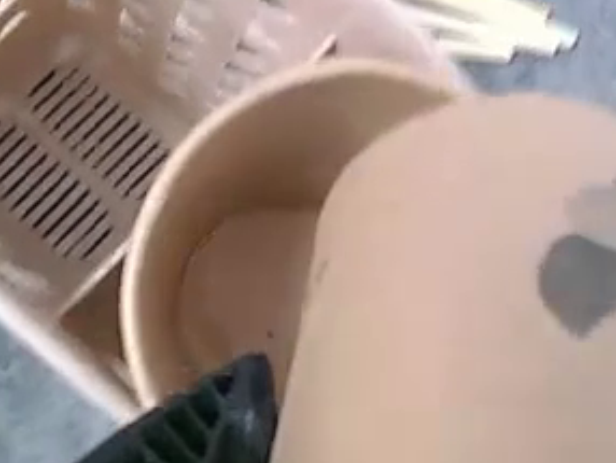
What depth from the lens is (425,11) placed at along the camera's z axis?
0.335 metres

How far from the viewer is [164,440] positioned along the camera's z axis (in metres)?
0.114

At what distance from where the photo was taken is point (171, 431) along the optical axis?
0.378ft

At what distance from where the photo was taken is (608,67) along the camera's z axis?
34.8 cm

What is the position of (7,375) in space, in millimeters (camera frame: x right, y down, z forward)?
(-88, 42, 288)

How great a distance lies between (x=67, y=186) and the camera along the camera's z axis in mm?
308

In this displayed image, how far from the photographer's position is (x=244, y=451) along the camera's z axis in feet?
0.385

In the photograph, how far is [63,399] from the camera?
291mm

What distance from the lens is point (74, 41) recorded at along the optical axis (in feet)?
0.990

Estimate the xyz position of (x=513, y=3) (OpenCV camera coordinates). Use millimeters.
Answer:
(72, -80, 342)

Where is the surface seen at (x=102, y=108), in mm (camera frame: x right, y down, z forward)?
(-65, -39, 311)

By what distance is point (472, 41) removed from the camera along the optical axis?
337 millimetres
